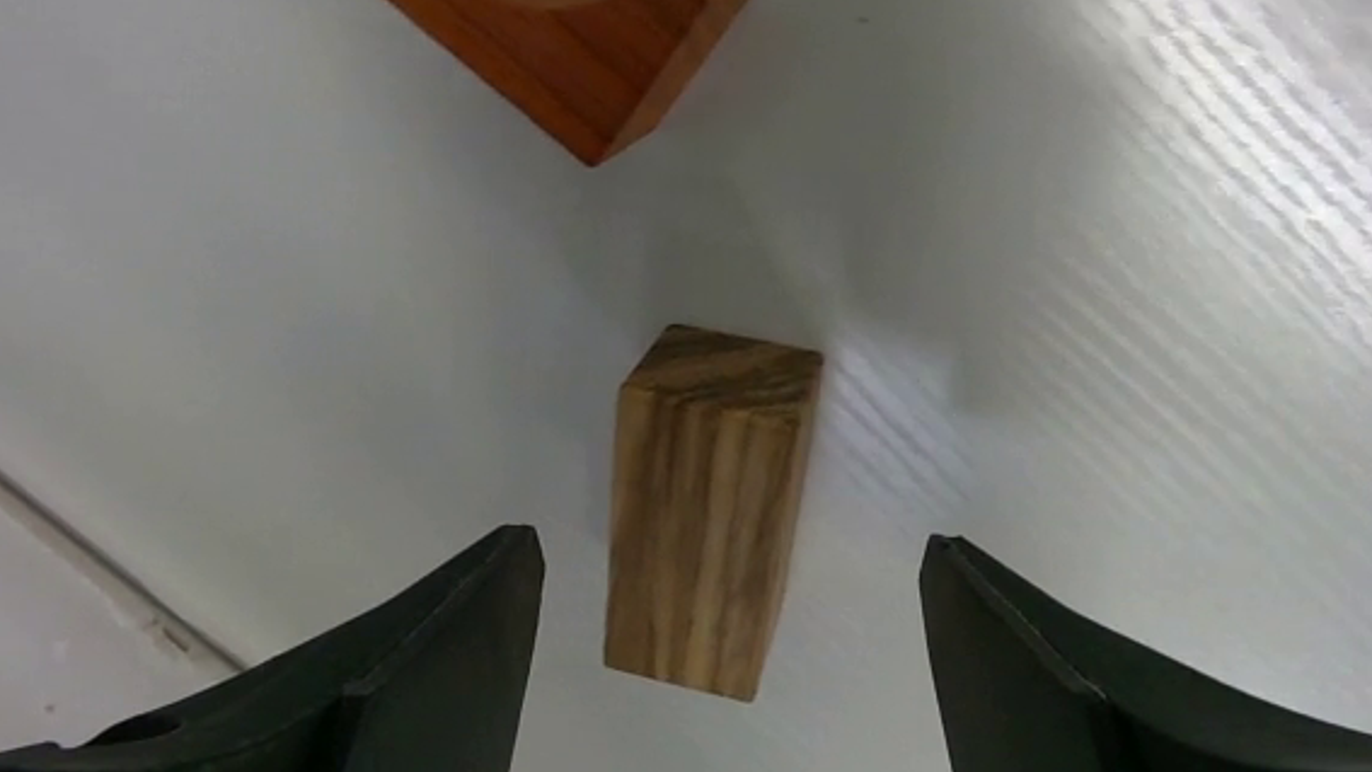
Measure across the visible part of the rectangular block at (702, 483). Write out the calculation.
Real size ≈ 6.5 cm
Edges: (665, 682), (730, 335)
Size in the image = √((730 - 665)² + (682 - 335)²) = 353 px
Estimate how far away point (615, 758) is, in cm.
23.3
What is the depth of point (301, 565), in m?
0.226
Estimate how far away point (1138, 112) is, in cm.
14.2
